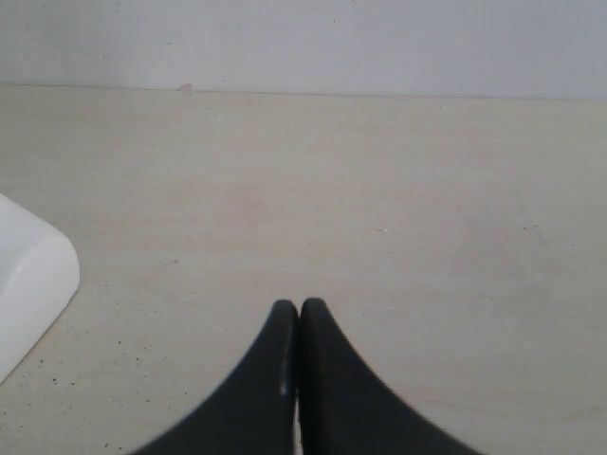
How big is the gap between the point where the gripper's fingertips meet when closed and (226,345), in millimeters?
203

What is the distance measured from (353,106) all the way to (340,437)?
577mm

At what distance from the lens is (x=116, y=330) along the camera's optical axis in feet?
1.05

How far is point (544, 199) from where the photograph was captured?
1.429ft

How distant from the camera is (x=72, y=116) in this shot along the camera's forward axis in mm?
593

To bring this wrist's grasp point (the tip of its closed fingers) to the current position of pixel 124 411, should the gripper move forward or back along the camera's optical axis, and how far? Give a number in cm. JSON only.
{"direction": "forward", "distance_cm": 15.2}

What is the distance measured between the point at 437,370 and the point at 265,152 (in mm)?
304

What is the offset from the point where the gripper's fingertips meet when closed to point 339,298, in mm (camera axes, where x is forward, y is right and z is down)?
(220, 27, 35)

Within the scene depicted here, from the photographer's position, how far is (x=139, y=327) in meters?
0.32

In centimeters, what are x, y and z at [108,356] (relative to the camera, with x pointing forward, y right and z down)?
(30.2, -12.4, 9.6)

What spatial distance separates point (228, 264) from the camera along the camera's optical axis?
37.0cm

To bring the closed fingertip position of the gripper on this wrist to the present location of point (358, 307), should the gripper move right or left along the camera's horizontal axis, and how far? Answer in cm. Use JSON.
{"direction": "right", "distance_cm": 4.1}

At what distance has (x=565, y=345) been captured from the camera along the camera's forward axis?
1.002 feet

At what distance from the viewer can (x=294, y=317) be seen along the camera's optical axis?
10.4 cm

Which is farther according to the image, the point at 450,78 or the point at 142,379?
the point at 450,78

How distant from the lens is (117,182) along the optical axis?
1.533ft

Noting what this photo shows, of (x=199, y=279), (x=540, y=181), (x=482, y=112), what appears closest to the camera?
(x=199, y=279)

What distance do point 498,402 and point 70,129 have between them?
20.77 inches

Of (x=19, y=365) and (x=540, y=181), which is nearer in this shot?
(x=19, y=365)

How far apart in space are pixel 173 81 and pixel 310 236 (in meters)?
0.38

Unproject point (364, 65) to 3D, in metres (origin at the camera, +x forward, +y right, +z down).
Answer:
(0.621, 0.082, -0.187)

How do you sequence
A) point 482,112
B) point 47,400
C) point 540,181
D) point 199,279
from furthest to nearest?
point 482,112, point 540,181, point 199,279, point 47,400

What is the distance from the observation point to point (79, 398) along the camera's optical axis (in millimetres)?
279

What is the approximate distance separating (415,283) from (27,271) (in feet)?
0.85

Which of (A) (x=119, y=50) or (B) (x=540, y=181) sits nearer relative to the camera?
(B) (x=540, y=181)

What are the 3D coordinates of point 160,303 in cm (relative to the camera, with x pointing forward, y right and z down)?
(33.8, -10.2, 7.0)

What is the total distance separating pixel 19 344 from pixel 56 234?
0.229 feet
